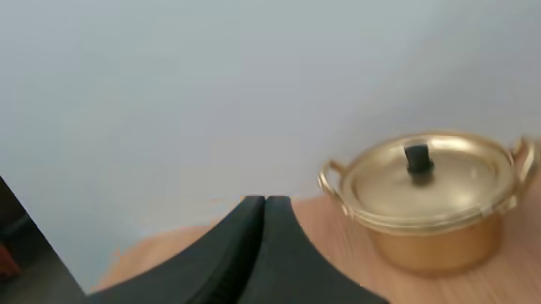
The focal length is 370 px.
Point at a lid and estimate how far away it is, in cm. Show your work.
Pixel: (424, 181)
Edge pixels: (341, 192), (513, 171)
Size in pixels = √((513 - 341)² + (192 - 171)²) = 173 px
True size ≈ 16.0 cm
Depth = focal length × true size / size in pixels = 370 × 16.0 / 173 = 34.2 cm
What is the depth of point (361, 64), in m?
0.469
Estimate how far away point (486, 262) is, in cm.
33.2
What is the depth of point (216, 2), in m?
0.445
